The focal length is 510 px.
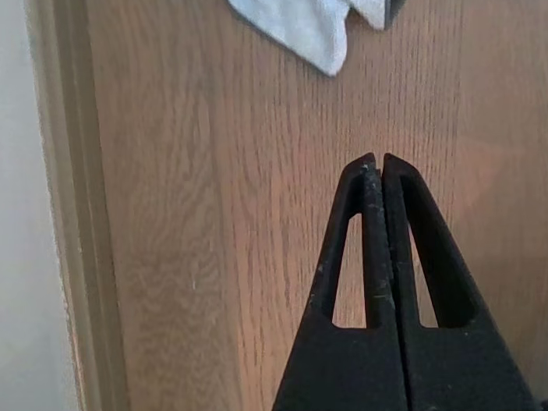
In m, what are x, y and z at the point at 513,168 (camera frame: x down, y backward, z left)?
(-0.039, -0.504, -0.248)

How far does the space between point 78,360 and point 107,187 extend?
0.177 m

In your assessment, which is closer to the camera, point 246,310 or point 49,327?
point 49,327

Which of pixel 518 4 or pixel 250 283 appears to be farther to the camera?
pixel 250 283

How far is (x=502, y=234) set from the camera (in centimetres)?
52.2

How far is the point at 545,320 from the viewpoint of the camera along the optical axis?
539 mm

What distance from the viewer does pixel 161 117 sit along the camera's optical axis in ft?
1.761

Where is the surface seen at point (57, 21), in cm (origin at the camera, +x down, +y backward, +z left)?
(-16.3, -47.5, 19.0)

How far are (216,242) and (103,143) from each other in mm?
154

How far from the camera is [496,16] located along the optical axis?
471 mm

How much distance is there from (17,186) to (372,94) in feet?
1.079

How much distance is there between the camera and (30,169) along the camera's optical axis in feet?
1.528

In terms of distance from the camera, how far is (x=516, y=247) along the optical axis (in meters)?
0.524

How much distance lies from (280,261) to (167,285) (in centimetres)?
12.8

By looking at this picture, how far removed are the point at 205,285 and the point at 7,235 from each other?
207mm

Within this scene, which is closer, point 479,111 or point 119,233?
point 479,111

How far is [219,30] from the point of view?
0.508 meters

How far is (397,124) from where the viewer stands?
509 millimetres

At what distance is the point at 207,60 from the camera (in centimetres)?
51.7

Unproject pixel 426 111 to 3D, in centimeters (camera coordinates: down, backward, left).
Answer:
(-9.5, -50.2, -15.4)

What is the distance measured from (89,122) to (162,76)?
0.085 meters
